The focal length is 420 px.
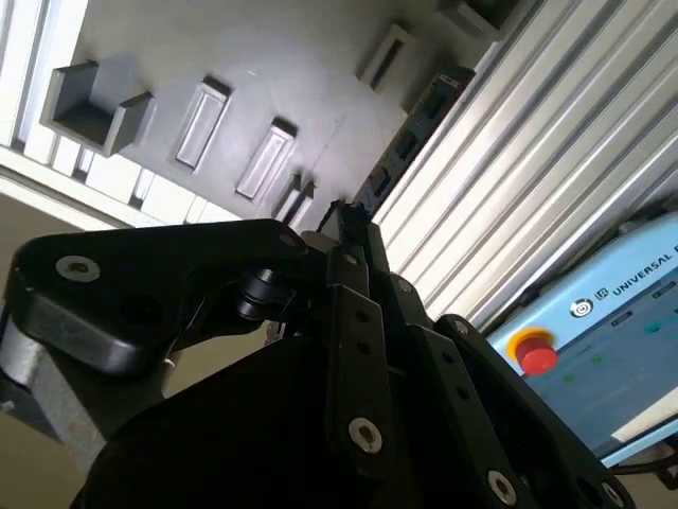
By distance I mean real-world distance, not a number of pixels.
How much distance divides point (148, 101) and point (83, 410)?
0.239m

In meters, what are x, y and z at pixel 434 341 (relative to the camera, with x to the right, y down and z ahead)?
(0.022, 0.020, 0.095)

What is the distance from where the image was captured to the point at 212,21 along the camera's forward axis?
0.777 feet

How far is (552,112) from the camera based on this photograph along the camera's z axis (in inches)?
10.88

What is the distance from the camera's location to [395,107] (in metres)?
0.264

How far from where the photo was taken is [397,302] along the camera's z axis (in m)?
0.112

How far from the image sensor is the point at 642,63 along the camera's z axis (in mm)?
262

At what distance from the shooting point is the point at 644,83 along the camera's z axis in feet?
0.880

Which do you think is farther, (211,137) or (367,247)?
(211,137)

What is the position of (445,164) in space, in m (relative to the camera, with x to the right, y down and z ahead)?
(0.075, -0.062, 0.293)

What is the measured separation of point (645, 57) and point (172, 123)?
0.301m

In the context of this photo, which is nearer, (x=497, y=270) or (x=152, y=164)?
(x=152, y=164)

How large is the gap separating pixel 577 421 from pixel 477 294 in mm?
170

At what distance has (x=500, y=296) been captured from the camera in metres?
0.352

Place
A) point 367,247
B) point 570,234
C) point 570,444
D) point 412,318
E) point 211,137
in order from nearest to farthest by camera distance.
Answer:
1. point 570,444
2. point 412,318
3. point 367,247
4. point 211,137
5. point 570,234

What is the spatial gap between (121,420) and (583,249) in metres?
0.353

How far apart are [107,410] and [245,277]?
0.041 metres

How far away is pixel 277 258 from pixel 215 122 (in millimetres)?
192

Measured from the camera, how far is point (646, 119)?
28.0 cm

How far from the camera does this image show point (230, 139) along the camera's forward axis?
270mm

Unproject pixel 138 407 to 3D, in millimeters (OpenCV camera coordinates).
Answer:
(-31, 24, 65)

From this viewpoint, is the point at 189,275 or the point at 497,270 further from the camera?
the point at 497,270

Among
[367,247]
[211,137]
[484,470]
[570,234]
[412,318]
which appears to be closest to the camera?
[484,470]
